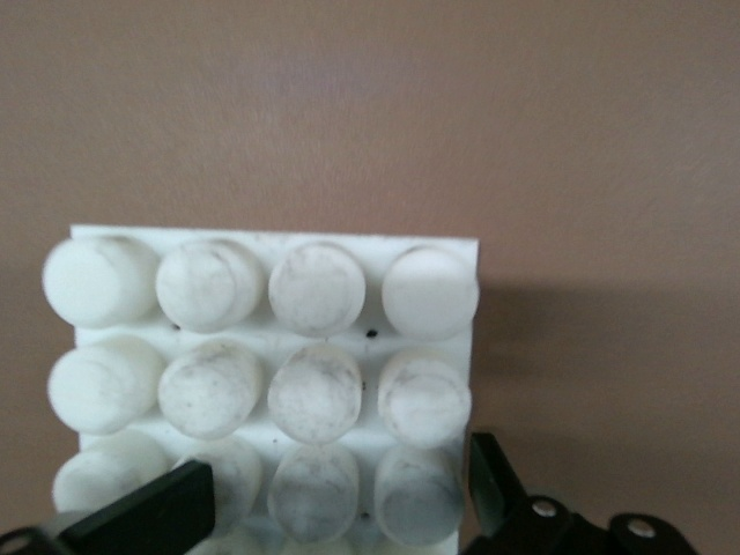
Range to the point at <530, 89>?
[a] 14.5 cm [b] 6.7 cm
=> a
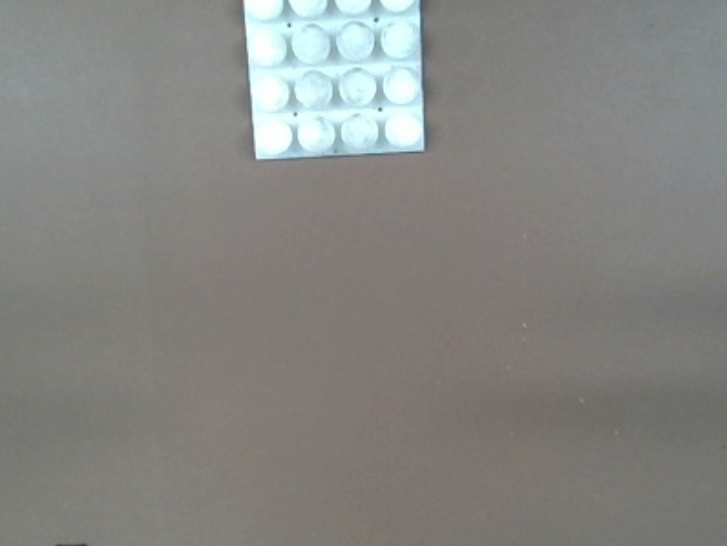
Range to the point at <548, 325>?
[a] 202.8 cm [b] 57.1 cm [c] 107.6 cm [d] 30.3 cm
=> b
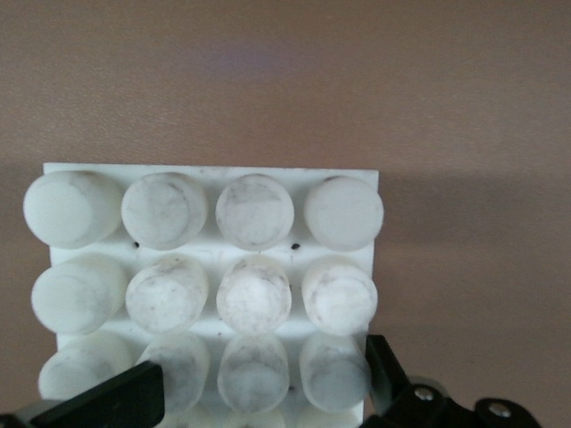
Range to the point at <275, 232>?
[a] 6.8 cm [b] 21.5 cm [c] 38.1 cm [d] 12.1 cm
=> d
